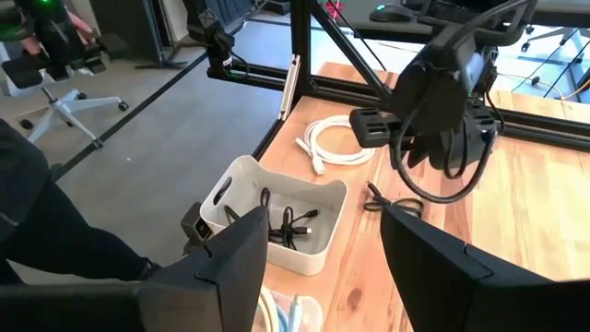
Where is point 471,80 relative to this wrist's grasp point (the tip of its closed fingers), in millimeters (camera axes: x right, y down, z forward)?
(132, -90, 139)

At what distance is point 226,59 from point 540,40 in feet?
10.791

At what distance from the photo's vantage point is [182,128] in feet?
6.678

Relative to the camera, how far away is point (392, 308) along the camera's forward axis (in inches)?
16.36

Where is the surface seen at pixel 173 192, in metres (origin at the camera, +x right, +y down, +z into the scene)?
(-0.701, 0.142, 1.649)

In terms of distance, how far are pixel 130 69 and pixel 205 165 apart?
1.504 meters

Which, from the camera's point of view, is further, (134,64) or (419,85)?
(134,64)

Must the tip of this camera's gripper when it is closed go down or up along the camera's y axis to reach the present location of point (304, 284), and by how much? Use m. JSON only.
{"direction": "down", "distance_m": 0.156}

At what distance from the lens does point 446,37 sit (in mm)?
243

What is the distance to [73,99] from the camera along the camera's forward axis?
2.113 meters

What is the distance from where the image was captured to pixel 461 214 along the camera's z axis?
20.28 inches

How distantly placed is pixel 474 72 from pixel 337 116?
43.1cm

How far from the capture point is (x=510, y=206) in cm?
52.4

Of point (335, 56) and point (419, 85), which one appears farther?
point (335, 56)

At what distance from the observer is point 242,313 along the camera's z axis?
75 mm

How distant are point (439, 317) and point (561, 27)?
1078 millimetres

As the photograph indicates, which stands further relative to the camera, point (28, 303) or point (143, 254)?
point (143, 254)

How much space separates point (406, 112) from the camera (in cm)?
27.5

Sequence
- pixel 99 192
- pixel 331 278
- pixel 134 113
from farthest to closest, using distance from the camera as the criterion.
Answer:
1. pixel 134 113
2. pixel 99 192
3. pixel 331 278

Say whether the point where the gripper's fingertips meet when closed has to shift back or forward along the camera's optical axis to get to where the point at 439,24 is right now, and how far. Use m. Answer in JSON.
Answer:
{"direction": "forward", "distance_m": 0.154}

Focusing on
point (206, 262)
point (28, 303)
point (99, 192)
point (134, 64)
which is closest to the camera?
point (28, 303)

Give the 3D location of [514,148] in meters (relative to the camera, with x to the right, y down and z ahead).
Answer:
(0.449, -0.039, 0.622)

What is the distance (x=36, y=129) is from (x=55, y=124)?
0.688 ft

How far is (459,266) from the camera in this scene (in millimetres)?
63

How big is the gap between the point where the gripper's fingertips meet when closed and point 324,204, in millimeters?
408

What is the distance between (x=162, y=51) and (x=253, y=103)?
3.682ft

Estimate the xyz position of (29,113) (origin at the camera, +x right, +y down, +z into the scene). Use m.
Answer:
(-1.898, -0.368, 2.067)
